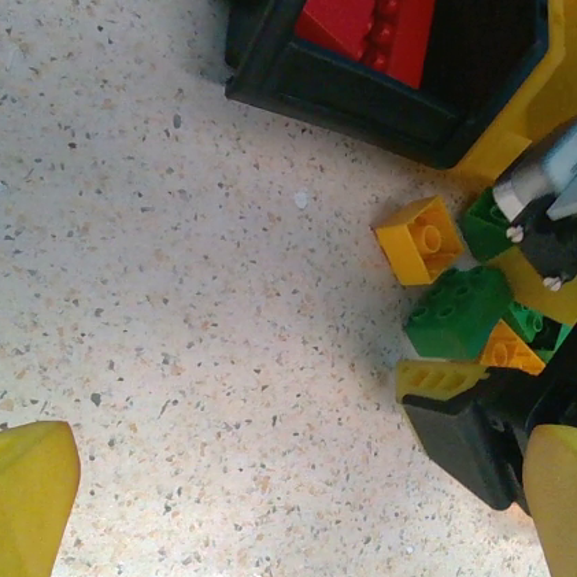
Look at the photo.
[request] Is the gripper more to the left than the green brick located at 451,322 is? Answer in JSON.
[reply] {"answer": true}
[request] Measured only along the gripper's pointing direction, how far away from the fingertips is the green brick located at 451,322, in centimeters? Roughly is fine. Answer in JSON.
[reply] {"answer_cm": 14}
